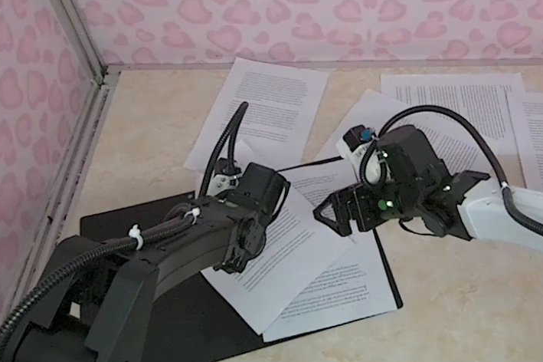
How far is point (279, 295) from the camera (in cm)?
90.7
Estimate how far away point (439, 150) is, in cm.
109.0
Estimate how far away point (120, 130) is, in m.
1.143
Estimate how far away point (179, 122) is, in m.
1.145
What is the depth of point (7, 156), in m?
0.970
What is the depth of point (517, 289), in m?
0.925
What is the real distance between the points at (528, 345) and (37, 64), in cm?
97.5
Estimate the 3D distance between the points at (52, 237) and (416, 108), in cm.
67.9
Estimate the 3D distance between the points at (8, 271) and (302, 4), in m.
0.708
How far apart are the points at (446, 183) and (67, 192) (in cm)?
73.1
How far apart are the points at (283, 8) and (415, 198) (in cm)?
57.5
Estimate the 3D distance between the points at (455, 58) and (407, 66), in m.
0.114
